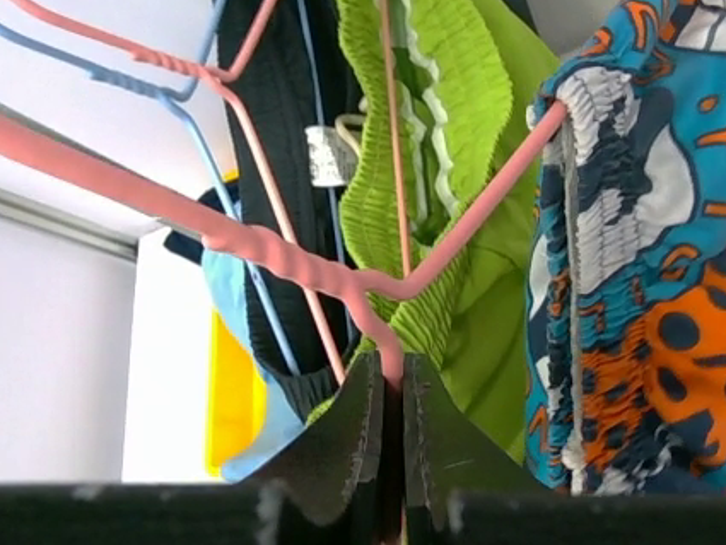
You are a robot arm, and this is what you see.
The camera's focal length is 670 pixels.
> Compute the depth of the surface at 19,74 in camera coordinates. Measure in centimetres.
64.4 centimetres
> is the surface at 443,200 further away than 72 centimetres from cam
no
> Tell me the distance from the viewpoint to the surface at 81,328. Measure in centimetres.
96.2 centimetres
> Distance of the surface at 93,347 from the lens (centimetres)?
97.3 centimetres
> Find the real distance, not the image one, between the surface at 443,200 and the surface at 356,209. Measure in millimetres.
57 millimetres
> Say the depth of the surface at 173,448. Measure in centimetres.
89.2 centimetres
